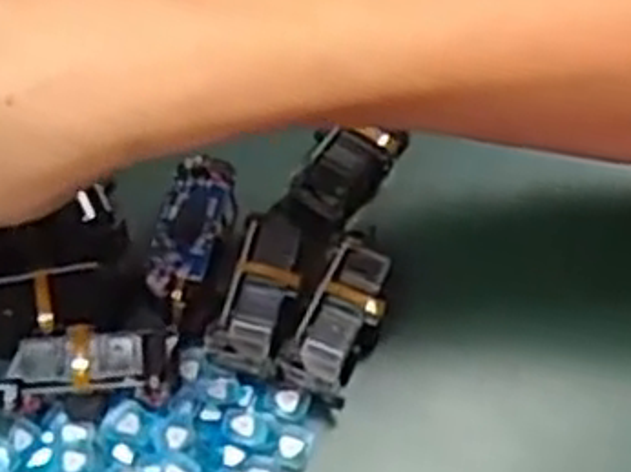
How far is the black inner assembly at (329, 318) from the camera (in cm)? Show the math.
Opposite edges: (377, 249), (302, 390)
Real size: about 4.7 cm
Apparent size = sqrt((377 - 302)^2 + (390 - 249)^2) = 160 px
Focal length: about 1210 px
Distance from the camera = focal length * real size / apparent size = 1210 * 4.7 / 160 = 35.5 cm
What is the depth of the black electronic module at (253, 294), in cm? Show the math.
Opposite edges: (283, 214), (234, 370)
Real size: about 4.8 cm
Apparent size = sqrt((283 - 234)^2 + (370 - 214)^2) = 164 px
Distance from the camera = focal length * real size / apparent size = 1210 * 4.8 / 164 = 35.4 cm
